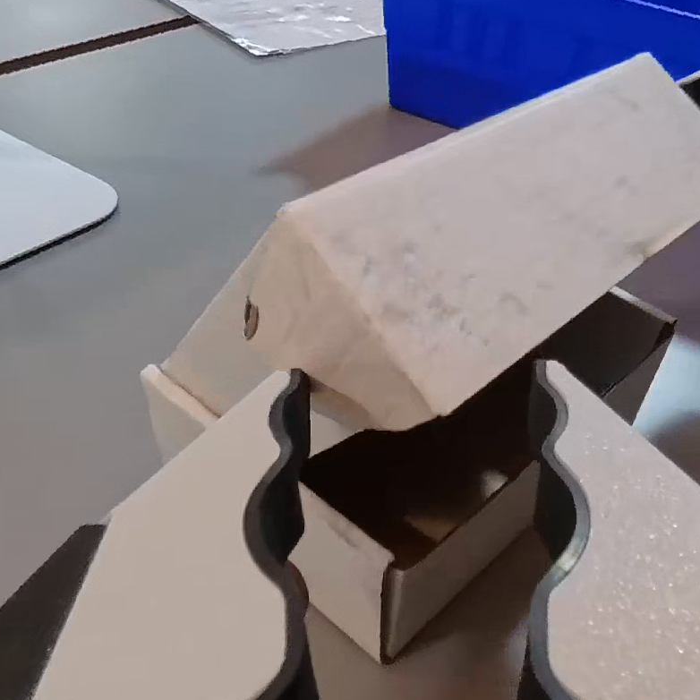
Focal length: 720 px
**What's the range from the camera to the spot at (601, 636) in cm? No need to be exact.**
7 cm.

**What's the additional depth of the spot at (547, 290) compared with the spot at (34, 605) in cm? No need to be exact.**
7 cm.

**which one is more distant the spot at (57, 441) or the spot at (409, 393)**
The spot at (57, 441).

**Between the spot at (34, 605) and the spot at (57, 441), what's the distance in cm? No need to be exact.**
21 cm.

